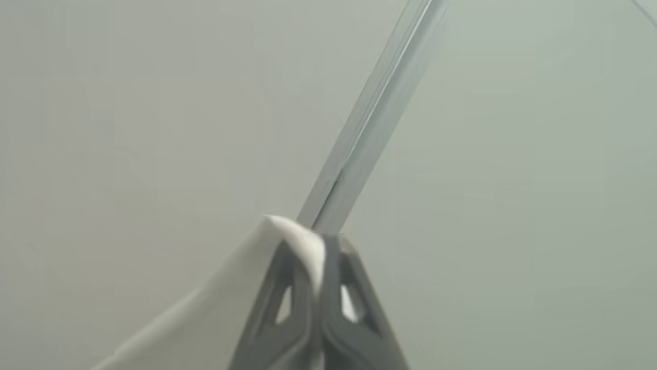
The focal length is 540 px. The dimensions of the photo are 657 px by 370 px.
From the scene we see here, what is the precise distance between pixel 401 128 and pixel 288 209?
0.195 metres

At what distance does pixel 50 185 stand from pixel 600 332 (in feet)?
3.211

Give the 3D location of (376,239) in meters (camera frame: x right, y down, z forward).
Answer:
(0.068, 0.080, 0.788)

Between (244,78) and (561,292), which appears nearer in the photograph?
(244,78)

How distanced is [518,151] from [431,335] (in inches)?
12.67

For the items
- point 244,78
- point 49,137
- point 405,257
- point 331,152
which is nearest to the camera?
point 49,137

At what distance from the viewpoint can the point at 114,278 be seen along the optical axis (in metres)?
0.634

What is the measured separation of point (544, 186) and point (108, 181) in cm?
66.6

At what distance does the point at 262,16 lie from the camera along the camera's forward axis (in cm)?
63.3

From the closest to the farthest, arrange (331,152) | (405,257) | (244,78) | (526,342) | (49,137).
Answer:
(49,137) < (244,78) < (331,152) < (405,257) < (526,342)

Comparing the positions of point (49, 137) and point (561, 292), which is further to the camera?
point (561, 292)

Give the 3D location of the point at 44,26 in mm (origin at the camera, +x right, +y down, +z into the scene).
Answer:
(-285, -158, 535)

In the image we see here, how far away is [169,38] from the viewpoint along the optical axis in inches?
23.36

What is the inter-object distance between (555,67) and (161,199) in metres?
0.619

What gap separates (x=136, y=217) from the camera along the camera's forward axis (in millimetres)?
629

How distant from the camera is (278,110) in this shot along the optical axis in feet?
2.210

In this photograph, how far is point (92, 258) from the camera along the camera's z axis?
2.027 feet

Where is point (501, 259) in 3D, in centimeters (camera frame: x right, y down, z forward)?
(28.1, 12.4, 89.5)

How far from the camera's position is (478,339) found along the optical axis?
91.5cm

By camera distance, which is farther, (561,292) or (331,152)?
(561,292)

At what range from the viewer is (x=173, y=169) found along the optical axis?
63.4cm

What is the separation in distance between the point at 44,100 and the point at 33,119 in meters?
0.023

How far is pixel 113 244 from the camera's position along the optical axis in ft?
2.049
